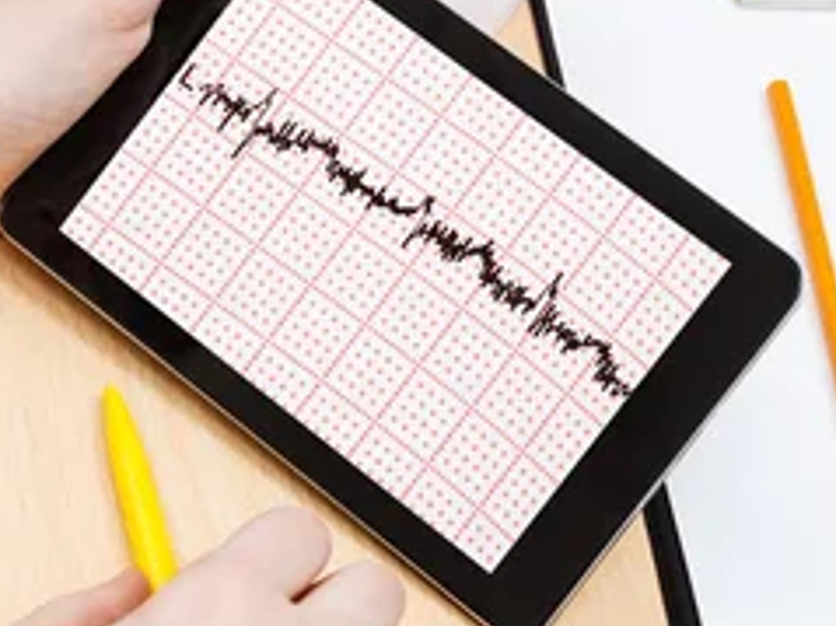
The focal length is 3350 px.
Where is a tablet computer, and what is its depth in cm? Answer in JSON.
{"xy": [407, 264], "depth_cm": 116.2}
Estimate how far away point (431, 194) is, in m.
1.162
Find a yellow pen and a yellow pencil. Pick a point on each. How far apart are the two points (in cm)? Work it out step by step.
Yellow pen: at (138, 491), depth: about 114.0 cm
Yellow pencil: at (830, 302), depth: about 122.5 cm
Gap in the image plane: about 25.8 cm
Depth gap = 122.5 - 114.0 = 8.5 cm
Distance = sqrt(gap in the image plane^2 + depth gap^2) = sqrt(25.8^2 + 8.5^2) = 27.2 cm
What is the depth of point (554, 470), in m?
1.138
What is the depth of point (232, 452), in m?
1.166
